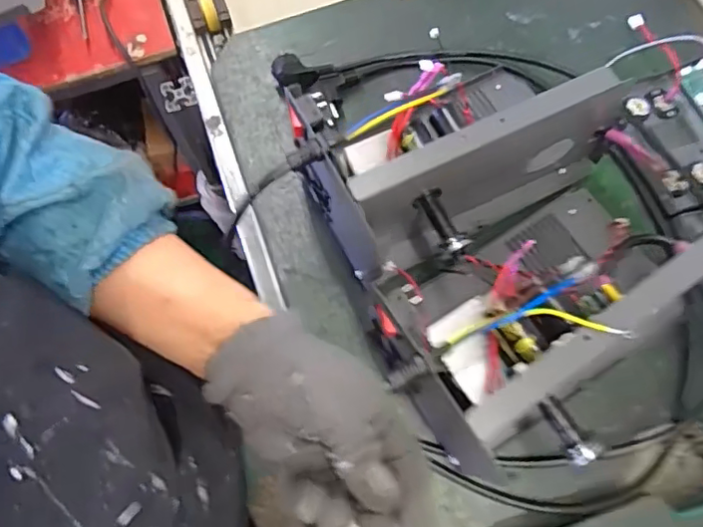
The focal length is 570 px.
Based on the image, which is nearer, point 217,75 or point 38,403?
point 38,403

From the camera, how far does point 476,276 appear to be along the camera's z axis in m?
0.573

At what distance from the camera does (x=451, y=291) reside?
575 millimetres

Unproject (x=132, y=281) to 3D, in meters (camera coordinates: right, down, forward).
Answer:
(-0.122, 0.009, 0.310)

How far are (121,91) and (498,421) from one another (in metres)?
0.637

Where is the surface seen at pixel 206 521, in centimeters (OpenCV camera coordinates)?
(-9.4, 16.4, 37.8)

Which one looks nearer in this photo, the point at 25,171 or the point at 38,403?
the point at 38,403

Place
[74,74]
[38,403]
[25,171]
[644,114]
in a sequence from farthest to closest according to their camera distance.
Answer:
[74,74] > [644,114] > [25,171] > [38,403]

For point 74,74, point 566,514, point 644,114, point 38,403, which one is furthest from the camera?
point 74,74

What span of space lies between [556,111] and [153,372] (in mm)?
359

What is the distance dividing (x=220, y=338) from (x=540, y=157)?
1.246 ft

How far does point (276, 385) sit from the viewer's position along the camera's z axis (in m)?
0.303

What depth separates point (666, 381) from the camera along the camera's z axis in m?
0.560

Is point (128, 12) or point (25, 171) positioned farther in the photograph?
point (128, 12)

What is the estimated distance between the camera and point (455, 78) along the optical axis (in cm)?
49.0

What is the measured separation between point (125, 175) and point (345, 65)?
0.419 metres

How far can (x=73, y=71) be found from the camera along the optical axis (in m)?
0.691

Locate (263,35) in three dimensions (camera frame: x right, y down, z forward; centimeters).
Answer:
(-11.3, -29.2, 69.1)

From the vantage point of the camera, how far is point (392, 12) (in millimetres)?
690

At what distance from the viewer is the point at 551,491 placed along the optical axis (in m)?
0.543

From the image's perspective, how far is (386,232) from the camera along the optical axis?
57.3 centimetres

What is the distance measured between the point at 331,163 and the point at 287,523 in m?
1.003

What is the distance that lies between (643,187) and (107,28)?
0.680 meters
